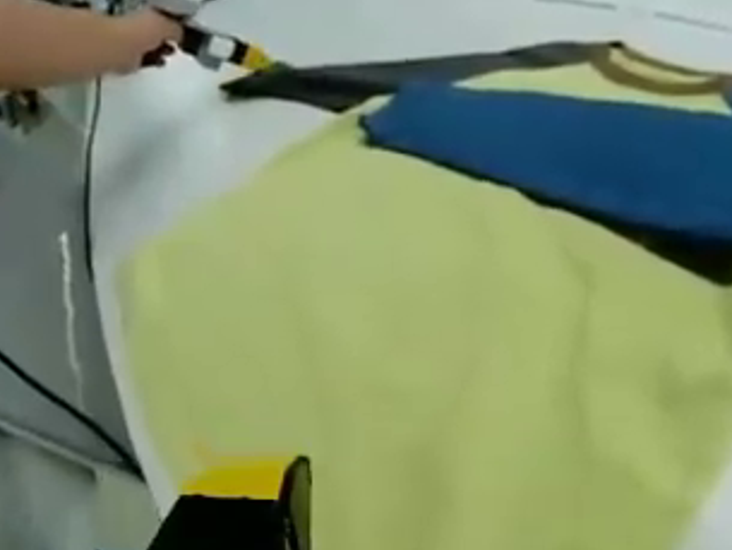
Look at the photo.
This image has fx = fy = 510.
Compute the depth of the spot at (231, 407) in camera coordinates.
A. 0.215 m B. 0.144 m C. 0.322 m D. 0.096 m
A. 0.215 m
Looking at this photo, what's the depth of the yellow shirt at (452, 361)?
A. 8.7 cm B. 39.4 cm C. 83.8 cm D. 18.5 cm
D. 18.5 cm
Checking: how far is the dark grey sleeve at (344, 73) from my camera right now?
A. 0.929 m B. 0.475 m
B. 0.475 m
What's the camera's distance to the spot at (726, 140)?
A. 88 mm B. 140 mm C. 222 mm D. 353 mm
C. 222 mm
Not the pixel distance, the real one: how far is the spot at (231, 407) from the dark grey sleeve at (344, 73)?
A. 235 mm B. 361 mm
B. 361 mm
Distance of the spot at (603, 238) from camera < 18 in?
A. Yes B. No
A. Yes
